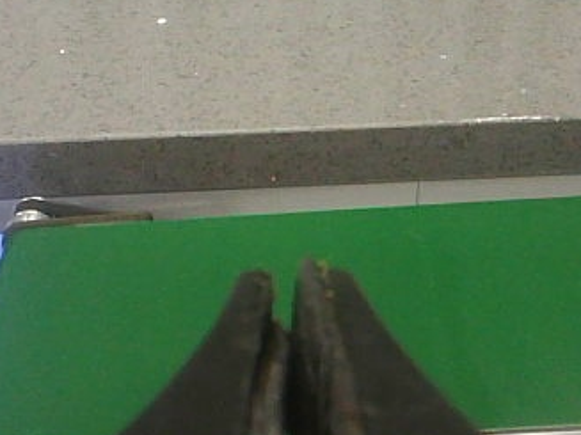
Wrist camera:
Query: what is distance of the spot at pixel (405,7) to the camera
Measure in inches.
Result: 24.5
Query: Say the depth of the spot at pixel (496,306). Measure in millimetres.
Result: 413
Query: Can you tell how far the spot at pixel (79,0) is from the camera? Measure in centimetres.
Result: 65.1
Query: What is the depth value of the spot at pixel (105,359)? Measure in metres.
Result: 0.398
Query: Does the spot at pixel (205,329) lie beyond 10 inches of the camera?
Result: Yep.
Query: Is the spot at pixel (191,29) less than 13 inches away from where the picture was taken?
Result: Nope.
